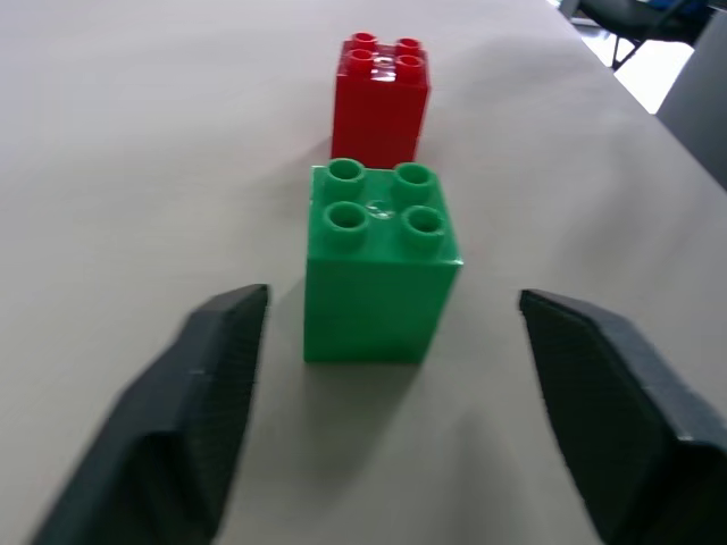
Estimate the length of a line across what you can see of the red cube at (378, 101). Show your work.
True size ~ 3.2 cm
Endpoints: (335, 96), (426, 107)
Size in pixels = sqrt((426 - 335)**2 + (107 - 96)**2) = 92 px
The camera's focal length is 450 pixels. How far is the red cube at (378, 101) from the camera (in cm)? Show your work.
Distance from the camera = focal length * true size / size in pixels = 450 * 3.2 / 92 = 15.7 cm
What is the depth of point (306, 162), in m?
0.17
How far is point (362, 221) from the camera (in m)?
0.10
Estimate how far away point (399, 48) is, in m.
0.16
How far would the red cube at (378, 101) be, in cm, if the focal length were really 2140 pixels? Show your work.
Distance from the camera = focal length * true size / size in pixels = 2140 * 3.2 / 92 = 74.4 cm
